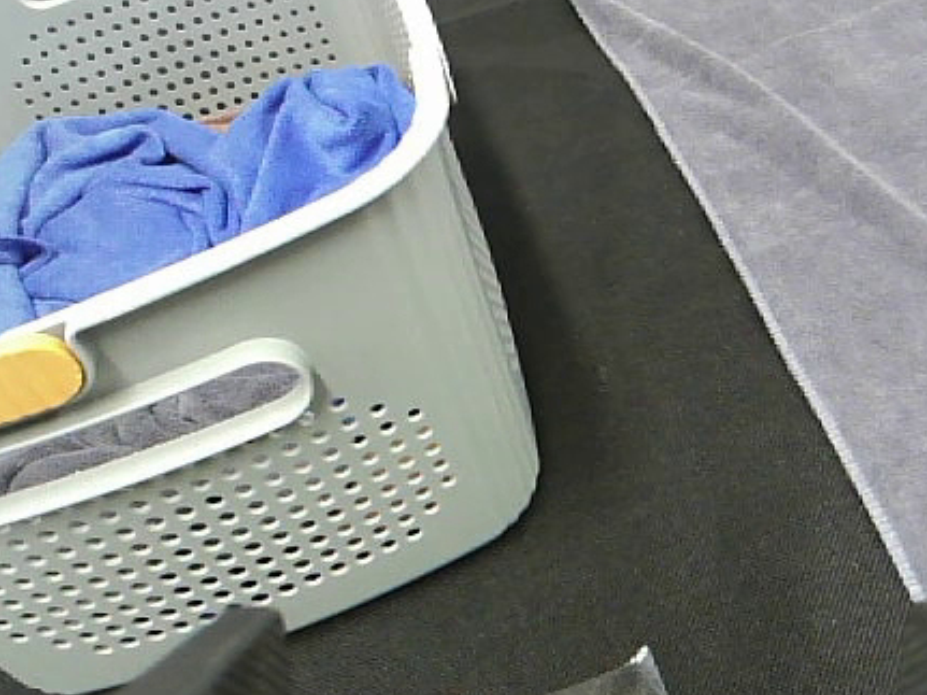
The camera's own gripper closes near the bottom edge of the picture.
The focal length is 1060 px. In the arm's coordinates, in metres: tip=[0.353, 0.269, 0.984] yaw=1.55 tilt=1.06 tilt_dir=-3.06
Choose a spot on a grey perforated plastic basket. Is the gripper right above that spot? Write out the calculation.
Grey perforated plastic basket: pixel (310, 502)
Going straight down, the gripper lands: below the image
Error right in the image: about -0.131 m
Error up in the image: about 0.160 m
Image right, in the arm's axes = (cos(yaw), sin(yaw)) = (cos(1.55), sin(1.55)) = (0.021, 1.000)
Image up, in the arm's axes = (-sin(yaw), cos(yaw)) = (-1.000, 0.021)
Move = error right * image right + error up * image up = -0.131 * (0.021, 1.000) + 0.160 * (-1.000, 0.021) = (-0.163, -0.128) m
New position = tip + move = (0.353, 0.269) + (-0.163, -0.128) = (0.190, 0.141) m
Distance to move = sqrt((-0.163)^2 + (-0.128)^2) = 0.207 m
Lined up (within 0.02 m)? 0.207 >= 0.02, so no
